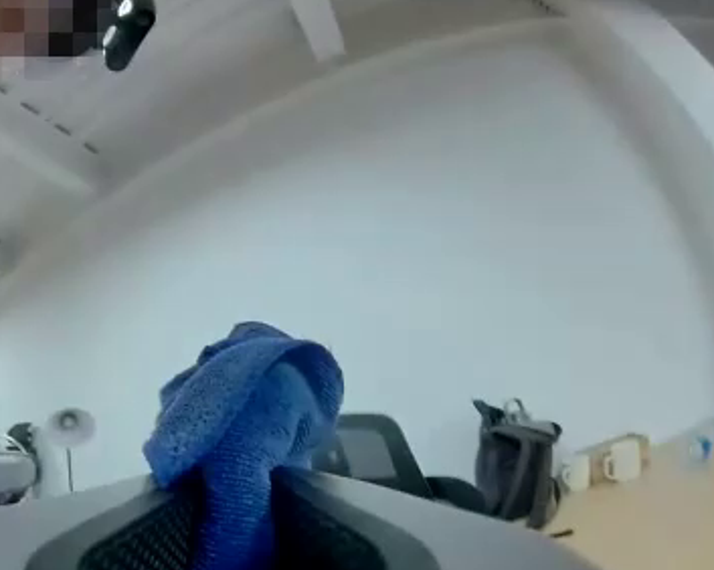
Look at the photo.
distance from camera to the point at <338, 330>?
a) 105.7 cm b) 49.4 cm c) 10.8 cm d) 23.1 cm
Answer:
a)
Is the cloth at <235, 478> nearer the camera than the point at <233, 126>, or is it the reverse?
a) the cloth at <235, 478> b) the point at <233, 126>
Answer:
a)
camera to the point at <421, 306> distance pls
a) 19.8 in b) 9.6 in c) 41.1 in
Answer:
c)
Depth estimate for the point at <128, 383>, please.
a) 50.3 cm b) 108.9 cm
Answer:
b)
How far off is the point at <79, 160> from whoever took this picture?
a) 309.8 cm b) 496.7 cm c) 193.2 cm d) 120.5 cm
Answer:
d)
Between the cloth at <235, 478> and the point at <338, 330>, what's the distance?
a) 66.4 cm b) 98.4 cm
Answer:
b)
